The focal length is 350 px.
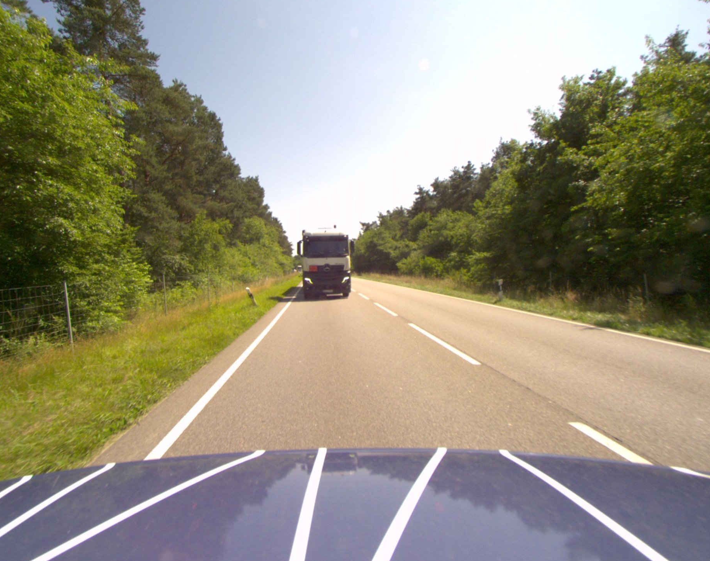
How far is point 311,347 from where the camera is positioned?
7.54 metres

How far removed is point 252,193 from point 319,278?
4315 cm

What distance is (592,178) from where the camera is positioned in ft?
60.2

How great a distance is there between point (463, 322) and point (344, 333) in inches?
138

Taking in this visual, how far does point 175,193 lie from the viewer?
2570 cm

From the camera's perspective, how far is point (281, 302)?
17424mm

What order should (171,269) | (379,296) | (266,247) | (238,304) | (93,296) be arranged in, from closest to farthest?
(93,296), (238,304), (379,296), (171,269), (266,247)

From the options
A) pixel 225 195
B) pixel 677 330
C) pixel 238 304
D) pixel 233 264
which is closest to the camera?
pixel 677 330

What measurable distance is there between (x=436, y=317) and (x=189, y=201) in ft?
68.1

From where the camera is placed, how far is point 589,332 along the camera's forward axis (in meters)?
8.82

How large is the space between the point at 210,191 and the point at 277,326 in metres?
24.6

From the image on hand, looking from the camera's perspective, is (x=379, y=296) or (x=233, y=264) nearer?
(x=379, y=296)

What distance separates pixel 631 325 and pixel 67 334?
14462 mm

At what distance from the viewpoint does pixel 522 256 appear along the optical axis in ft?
68.3

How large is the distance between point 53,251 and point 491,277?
25.6m

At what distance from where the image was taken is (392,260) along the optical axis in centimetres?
6375

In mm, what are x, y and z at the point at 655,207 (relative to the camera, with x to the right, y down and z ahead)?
(11539, -2852, 14843)

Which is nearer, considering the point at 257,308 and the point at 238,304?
the point at 257,308

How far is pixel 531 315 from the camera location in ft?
38.0

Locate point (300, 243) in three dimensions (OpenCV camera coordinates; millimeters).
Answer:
(-2939, -1902, 17948)

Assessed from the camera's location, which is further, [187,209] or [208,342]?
[187,209]

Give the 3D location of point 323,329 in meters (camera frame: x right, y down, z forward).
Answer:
(-0.92, 1.35, 9.68)

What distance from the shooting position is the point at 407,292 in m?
22.7
